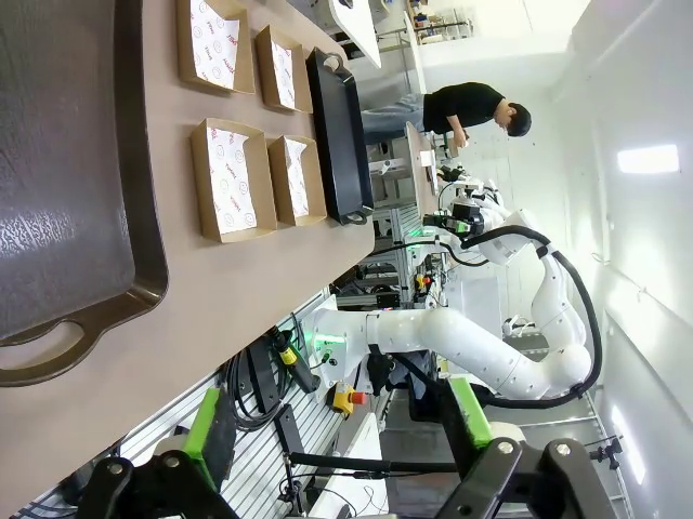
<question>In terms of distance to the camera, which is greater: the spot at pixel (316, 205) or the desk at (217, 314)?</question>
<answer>the spot at pixel (316, 205)</answer>
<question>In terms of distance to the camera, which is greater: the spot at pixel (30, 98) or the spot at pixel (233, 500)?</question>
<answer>the spot at pixel (233, 500)</answer>
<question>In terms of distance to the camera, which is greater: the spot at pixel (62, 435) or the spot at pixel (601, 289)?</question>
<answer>the spot at pixel (601, 289)</answer>
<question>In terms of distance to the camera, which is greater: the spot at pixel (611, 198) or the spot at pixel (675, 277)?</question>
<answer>the spot at pixel (611, 198)</answer>
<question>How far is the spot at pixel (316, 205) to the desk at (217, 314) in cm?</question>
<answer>34.3 cm</answer>
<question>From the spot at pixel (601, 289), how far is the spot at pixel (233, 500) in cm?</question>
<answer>427.6 cm</answer>
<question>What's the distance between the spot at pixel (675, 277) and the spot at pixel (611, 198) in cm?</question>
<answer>134.4 cm</answer>
